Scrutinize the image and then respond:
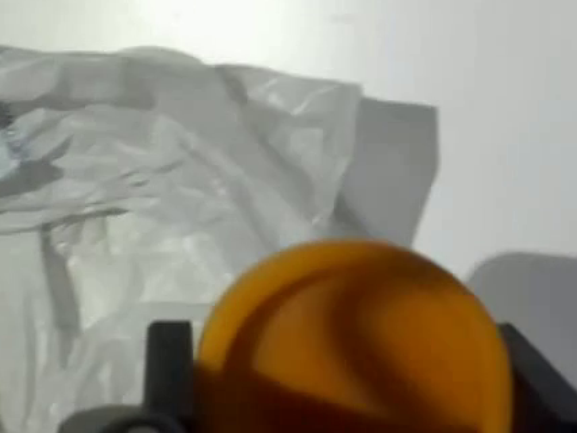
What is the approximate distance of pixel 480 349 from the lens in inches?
6.12

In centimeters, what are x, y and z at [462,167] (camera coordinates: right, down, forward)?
(5.4, -1.5, 32.4)

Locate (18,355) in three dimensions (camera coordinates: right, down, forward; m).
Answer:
(-0.093, 0.048, 0.332)

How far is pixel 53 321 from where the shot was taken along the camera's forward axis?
0.336m

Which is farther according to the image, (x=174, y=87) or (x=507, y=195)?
(x=507, y=195)

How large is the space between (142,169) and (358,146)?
73 millimetres

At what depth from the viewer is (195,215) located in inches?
12.31

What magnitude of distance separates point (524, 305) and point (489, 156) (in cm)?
4.8

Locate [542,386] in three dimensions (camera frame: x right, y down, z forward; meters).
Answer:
(0.036, 0.024, 0.147)

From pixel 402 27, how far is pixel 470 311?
0.597 feet

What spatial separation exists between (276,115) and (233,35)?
0.071 meters

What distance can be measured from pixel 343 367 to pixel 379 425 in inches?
0.40

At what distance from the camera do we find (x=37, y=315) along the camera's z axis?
1.104 feet

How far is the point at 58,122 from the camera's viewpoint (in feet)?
0.974

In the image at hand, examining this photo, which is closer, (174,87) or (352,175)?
(174,87)

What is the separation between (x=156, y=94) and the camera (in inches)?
10.96

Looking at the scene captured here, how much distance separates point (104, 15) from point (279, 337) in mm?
216

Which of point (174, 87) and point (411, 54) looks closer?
point (174, 87)

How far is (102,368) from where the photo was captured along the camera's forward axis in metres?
0.334

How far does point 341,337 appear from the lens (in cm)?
15.4

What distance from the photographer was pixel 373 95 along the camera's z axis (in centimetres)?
32.7
